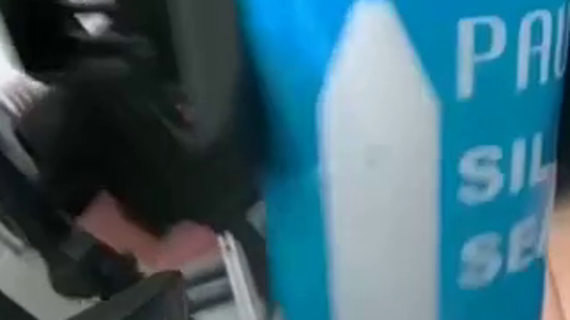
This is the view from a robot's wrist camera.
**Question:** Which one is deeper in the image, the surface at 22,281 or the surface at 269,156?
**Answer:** surface at 22,281

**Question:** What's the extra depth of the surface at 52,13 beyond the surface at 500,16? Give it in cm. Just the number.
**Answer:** 8.9

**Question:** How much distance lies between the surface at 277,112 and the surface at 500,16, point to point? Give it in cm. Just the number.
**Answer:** 2.9

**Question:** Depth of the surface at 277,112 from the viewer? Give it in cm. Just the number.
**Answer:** 7.3

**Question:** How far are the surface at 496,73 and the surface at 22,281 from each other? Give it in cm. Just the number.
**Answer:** 339.9

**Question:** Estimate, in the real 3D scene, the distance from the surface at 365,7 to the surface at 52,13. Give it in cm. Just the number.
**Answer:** 11.3

